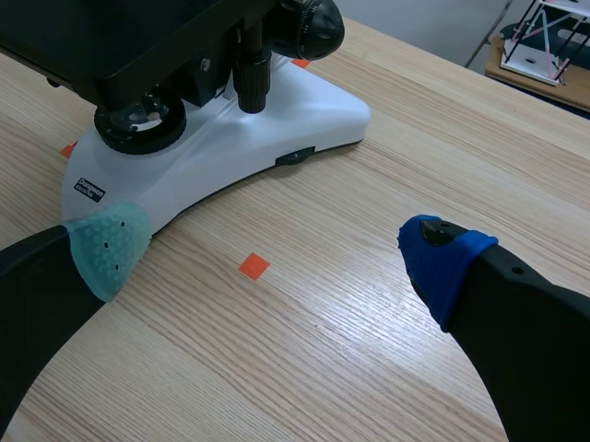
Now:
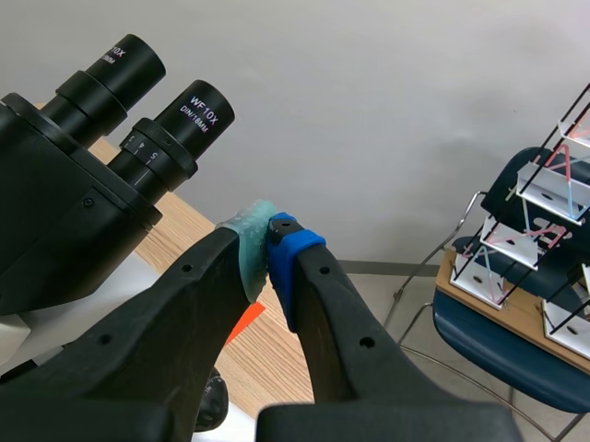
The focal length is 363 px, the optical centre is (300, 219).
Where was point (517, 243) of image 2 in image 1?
[581, 1]
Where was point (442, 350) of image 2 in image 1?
hidden
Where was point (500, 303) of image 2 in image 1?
[556, 78]
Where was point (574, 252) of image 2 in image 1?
out of view
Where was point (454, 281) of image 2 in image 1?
[504, 63]
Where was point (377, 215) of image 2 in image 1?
[410, 23]
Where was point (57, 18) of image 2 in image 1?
out of view
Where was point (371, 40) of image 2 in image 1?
out of view
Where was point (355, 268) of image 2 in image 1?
hidden
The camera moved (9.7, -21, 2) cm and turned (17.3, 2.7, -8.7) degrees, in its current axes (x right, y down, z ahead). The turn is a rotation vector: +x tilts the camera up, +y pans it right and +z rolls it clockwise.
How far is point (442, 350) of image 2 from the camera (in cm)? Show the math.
Same point in image 1: hidden, so can't triangulate
Depth: about 143.0 cm
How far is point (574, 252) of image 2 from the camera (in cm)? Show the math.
Same point in image 1: out of view, so can't triangulate
Depth: about 107.7 cm
